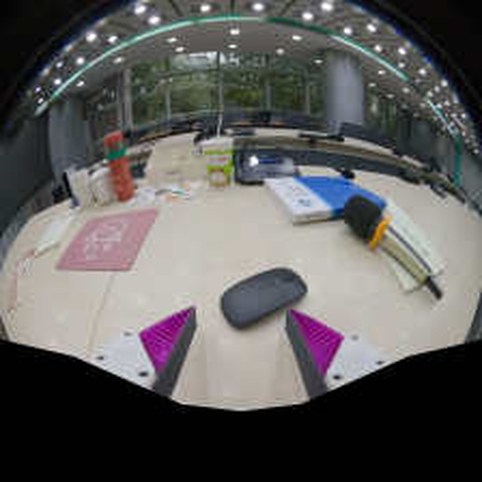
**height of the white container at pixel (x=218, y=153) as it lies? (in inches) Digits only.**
5.2

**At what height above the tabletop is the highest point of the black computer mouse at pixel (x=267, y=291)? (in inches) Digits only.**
0.9

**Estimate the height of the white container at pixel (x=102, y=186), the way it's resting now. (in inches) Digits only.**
4.4

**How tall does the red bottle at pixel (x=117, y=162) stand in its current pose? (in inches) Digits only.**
8.0

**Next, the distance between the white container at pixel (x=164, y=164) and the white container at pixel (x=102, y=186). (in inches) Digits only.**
9.1

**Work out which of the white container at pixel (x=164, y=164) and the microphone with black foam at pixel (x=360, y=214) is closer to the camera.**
microphone with black foam

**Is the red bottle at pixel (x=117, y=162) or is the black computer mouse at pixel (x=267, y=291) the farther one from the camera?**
red bottle

